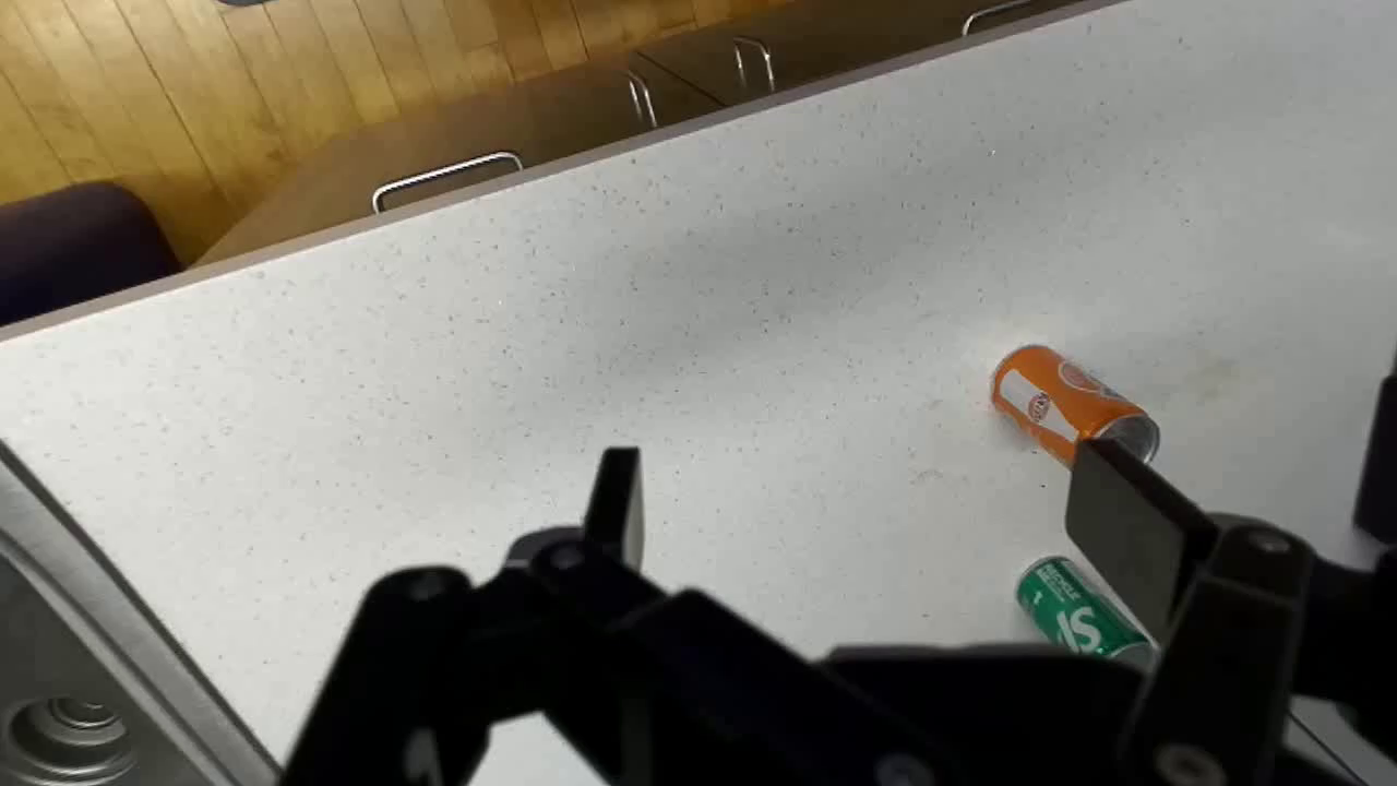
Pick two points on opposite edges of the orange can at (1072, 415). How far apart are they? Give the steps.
Physical size ≈ 5.5 cm
Edges: (1048, 451), (1097, 379)
Size in the image = √((1097 − 1048)² + (451 − 379)²) = 87 px
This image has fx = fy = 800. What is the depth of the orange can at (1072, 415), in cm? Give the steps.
Distance = focal length × physical size ÷ size in the image = 800 × 5.5 ÷ 87 = 50.6 cm
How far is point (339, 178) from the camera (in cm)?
92.1
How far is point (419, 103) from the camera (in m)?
1.204
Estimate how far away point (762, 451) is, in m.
0.556
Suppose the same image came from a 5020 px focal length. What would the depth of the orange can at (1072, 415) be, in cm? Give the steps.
Distance = focal length × physical size ÷ size in the image = 5020 × 5.5 ÷ 87 = 317.4 cm
